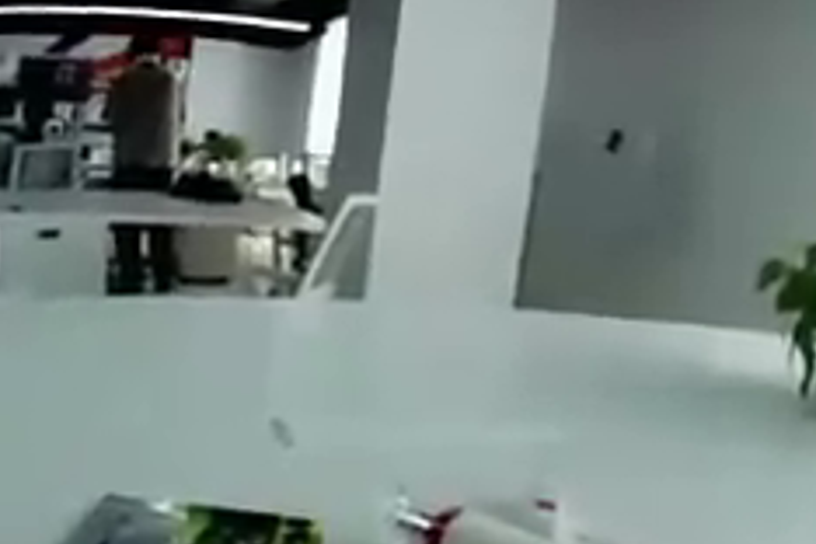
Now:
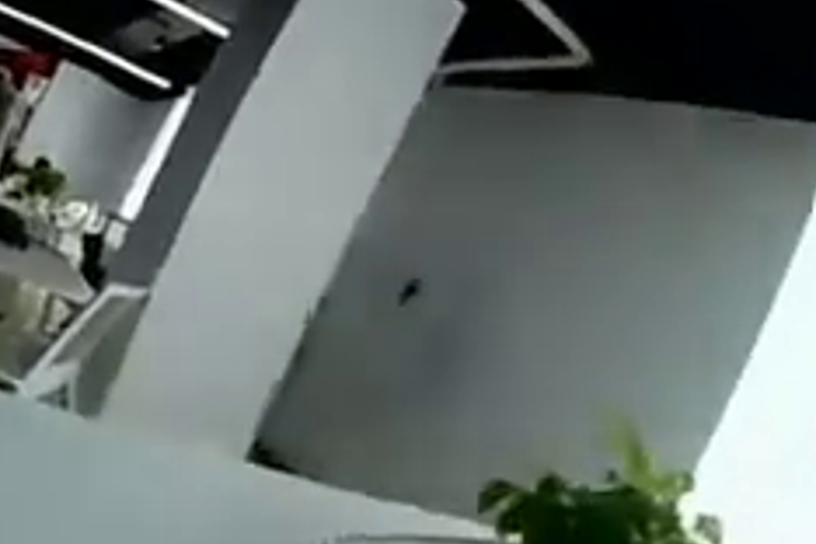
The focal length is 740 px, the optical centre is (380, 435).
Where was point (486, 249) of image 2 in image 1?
[672, 83]
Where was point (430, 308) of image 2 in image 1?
[639, 152]
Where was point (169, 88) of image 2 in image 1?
[309, 30]
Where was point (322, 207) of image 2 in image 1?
[508, 84]
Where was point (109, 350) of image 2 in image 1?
[351, 271]
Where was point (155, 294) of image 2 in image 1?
[379, 207]
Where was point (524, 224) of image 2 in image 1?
[700, 50]
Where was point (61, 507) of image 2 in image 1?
[400, 361]
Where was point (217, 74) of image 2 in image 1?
out of view
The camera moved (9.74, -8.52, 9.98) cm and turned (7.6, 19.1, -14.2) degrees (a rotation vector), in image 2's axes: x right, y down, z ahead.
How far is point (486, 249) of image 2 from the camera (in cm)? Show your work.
Same point in image 1: (672, 83)
Lens distortion: too large to triangulate
Depth by eye ≈ 344.6 cm
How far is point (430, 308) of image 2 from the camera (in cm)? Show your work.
Same point in image 1: (639, 152)
Lens distortion: too large to triangulate
Depth by eye ≈ 361.8 cm
